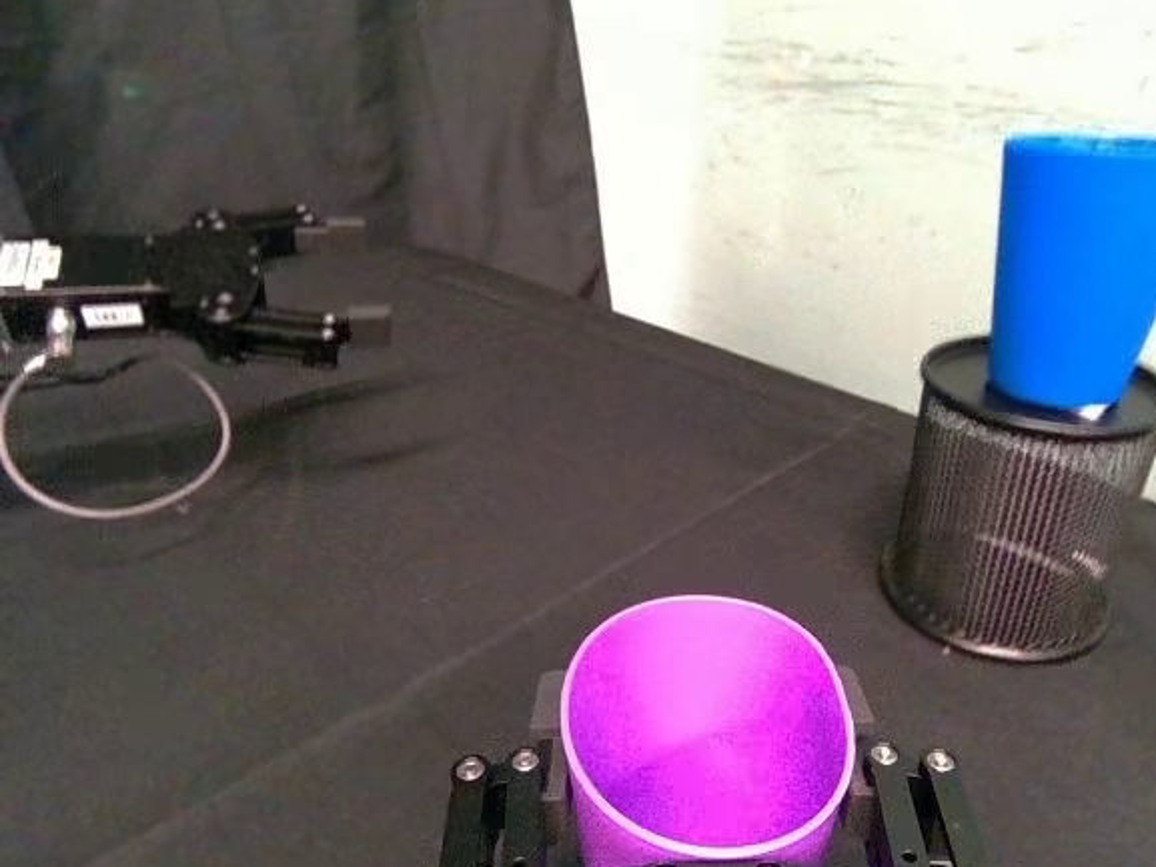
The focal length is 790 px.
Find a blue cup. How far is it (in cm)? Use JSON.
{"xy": [1102, 213], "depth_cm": 22.8}
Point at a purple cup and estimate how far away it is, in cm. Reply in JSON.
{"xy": [706, 713], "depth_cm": 17.3}
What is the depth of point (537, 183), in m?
0.894
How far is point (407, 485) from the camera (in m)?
0.407
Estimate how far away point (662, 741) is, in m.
0.174
